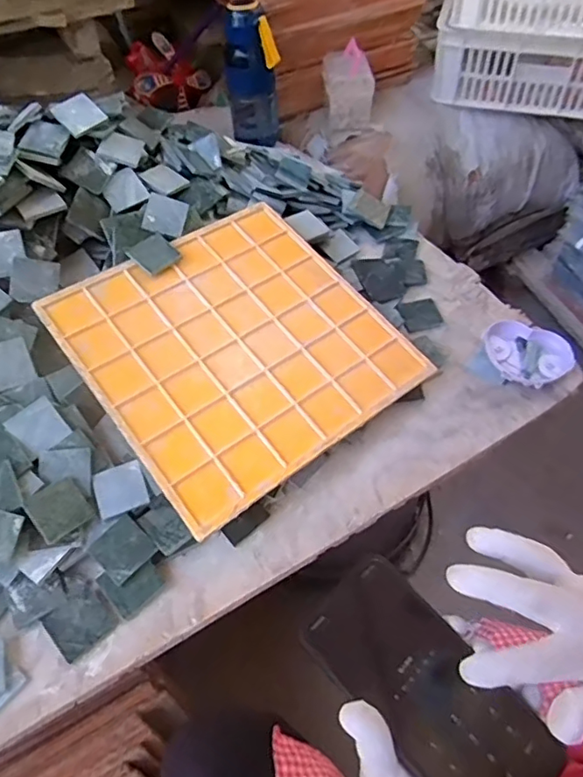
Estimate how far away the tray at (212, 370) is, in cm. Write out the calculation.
Edges: (114, 426), (333, 268)
Actual size ≈ 30.1 cm
Size in the image = √((333 - 114)² + (426 - 268)²) = 270 px
Focal length ≈ 550 px
Distance from the camera = focal length · actual size / size in the image = 550 · 30.1 / 270 = 61.3 cm
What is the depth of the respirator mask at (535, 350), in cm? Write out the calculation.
Edges: (482, 338), (576, 365)
Actual size ≈ 11.5 cm
Size in the image = √((576 - 482)² + (365 - 338)²) = 98 px
Distance from the camera = focal length · actual size / size in the image = 550 · 11.5 / 98 = 64.5 cm
